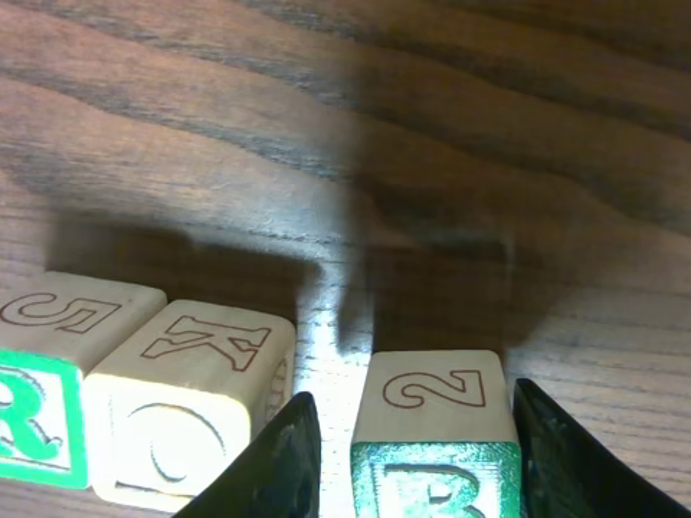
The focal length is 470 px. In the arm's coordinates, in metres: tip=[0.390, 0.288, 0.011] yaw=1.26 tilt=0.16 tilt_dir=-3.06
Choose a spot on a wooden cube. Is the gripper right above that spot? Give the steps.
Wooden cube: at (434, 448)
Where the gripper would land: (401, 428)
Gap right in the image ~ 0.006 m
Gap up in the image ~ 0.006 m, ignoring height (the point only appears below the landing spot because of the viewpoint)
Image right, in the arm's axes = (cos(yaw), sin(yaw)) = (cos(1.26), sin(1.26)) = (0.306, 0.952)
Image up, in the arm's axes = (-sin(yaw), cos(yaw)) = (-0.952, 0.306)
Move = gap right * image right + gap up * image up = 0.006 * (0.306, 0.952) + 0.006 * (-0.952, 0.306) = (-0.004, 0.008) m
Goal = tip + move = (0.390, 0.288) + (-0.004, 0.008) = (0.386, 0.296) m
Distance to move = sqrt((-0.004)**2 + 0.008**2) = 0.009 m
Lined up (within 0.02 m)? 0.009 < 0.02, so yes
